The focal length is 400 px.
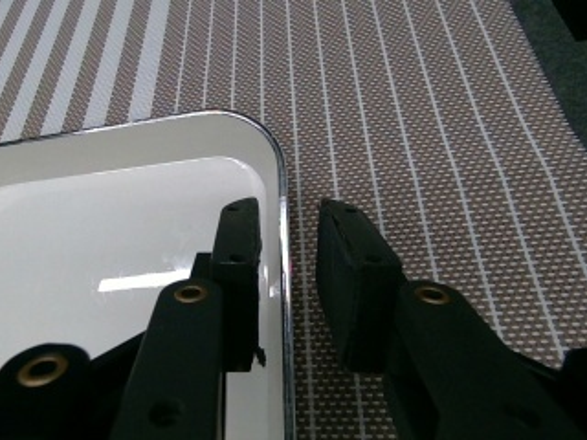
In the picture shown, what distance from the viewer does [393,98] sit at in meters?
0.15

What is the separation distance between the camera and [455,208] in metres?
0.13

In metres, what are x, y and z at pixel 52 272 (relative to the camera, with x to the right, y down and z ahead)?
(-0.089, 0.019, 0.140)

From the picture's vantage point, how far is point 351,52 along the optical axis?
0.17 m

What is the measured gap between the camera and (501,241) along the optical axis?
12.3cm

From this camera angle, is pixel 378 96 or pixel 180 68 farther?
pixel 180 68

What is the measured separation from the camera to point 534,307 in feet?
0.37

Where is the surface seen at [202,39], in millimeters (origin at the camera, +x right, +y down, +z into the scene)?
(-44, -87, 189)

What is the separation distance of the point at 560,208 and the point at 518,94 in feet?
0.15

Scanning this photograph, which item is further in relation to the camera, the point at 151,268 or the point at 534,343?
the point at 151,268

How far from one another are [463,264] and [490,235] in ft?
0.04

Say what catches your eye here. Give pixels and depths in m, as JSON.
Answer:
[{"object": "placemat", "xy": [419, 138], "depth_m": 0.144}]

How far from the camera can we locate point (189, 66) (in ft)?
0.59

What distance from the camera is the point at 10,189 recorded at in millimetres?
159

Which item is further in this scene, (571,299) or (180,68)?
(180,68)

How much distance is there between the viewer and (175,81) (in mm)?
178

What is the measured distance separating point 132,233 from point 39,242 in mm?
40

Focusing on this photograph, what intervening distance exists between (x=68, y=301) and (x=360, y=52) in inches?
5.87
